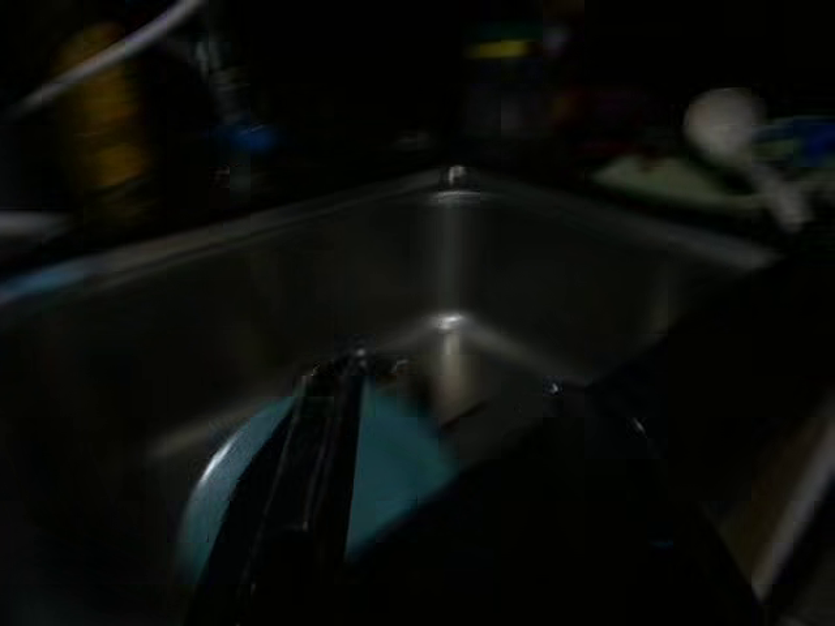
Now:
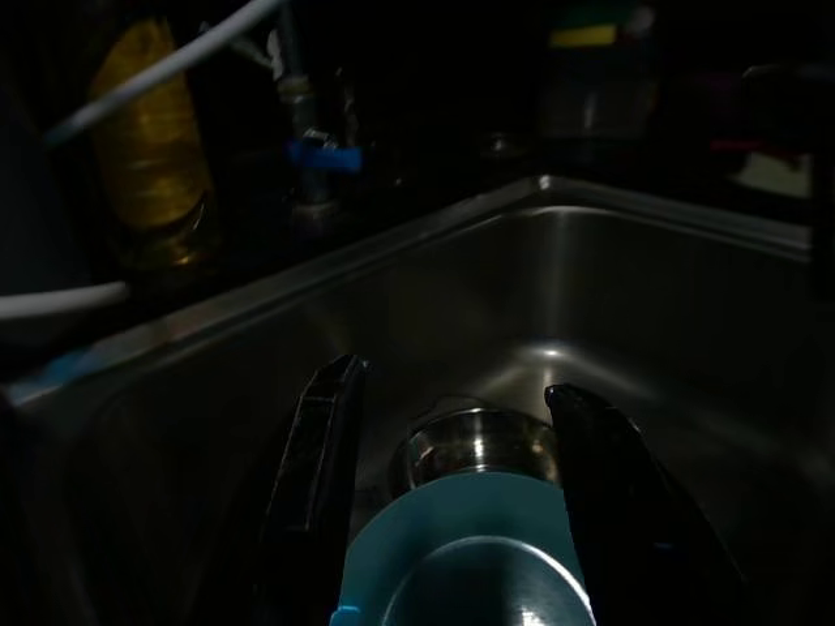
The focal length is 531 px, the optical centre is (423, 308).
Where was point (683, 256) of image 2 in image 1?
[549, 235]
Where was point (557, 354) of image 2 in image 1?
[457, 321]
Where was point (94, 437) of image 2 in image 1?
[25, 329]
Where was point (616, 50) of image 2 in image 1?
[525, 62]
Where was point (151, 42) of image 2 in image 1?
[95, 41]
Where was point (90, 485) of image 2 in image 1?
[16, 359]
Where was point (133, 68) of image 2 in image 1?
[84, 60]
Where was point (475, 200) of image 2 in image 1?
[382, 182]
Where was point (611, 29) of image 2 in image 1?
[523, 43]
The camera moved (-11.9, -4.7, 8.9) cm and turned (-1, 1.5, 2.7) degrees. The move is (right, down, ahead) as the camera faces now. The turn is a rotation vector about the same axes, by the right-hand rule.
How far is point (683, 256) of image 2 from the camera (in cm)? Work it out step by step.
In image 1: (549, 235)
Lens distortion: small
With the camera's turn undone = (549, 235) rotated by (1, -1.5, -2.7) degrees = (531, 220)
Parallax in x = 531 - 683 = -152 px
Pixels from centre = 531 - 423 = 108 px
Depth = (focal length × move right - pixels from centre × move ahead) / parallax = (531 × (-11.9) - 108 × 8.9) / (-152) = (-6318.9 - 961.2) / (-152) = -7280.1 / (-152) = 47.9 cm
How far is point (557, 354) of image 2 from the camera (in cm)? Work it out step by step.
In image 1: (457, 321)
Lens distortion: small
With the camera's turn undone = (457, 321) rotated by (1, -1.5, -2.7) degrees = (443, 310)
Parallax in x = 443 - 557 = -114 px
Pixels from centre = 443 - 423 = 20 px
Depth = (focal length × move right - pixels from centre × move ahead) / parallax = (531 × (-11.9) - 20 × 8.9) / (-114) = (-6318.9 - 178) / (-114) = -6496.9 / (-114) = 57.0 cm
